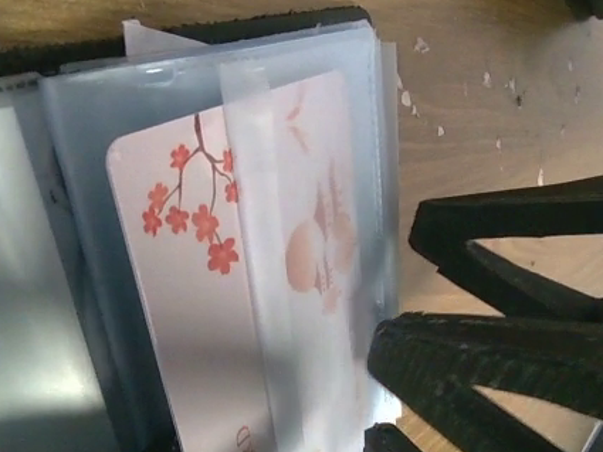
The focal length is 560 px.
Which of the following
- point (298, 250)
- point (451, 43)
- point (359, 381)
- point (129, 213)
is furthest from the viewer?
point (451, 43)

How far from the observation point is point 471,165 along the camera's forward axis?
0.19 metres

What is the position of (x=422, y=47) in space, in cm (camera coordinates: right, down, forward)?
(3.3, -4.9, 15.6)

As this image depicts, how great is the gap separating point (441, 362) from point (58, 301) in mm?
68

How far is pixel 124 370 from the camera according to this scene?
0.267 ft

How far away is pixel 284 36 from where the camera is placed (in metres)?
0.10

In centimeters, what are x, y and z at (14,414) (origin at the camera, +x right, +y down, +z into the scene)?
(-3.8, 2.5, 7.0)

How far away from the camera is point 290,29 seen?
0.11 meters

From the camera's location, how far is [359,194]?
0.11 m

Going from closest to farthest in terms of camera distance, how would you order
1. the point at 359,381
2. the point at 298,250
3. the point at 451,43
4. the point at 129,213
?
1. the point at 129,213
2. the point at 298,250
3. the point at 359,381
4. the point at 451,43

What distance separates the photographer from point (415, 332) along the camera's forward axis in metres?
0.10

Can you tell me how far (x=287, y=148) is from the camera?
0.09 m

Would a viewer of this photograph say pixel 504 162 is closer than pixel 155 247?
No

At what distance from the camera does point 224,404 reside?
0.08 metres

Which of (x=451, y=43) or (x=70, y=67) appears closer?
(x=70, y=67)

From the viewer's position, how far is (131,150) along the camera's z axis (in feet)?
0.21

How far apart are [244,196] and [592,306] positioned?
11.8 cm

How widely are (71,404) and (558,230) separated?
11.4 centimetres

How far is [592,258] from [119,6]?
0.36 m

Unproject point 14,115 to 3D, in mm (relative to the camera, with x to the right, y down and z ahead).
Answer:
(-35, -13, 66)

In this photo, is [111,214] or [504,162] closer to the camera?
[111,214]

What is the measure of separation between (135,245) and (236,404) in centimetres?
3.4

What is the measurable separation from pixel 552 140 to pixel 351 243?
0.622 ft
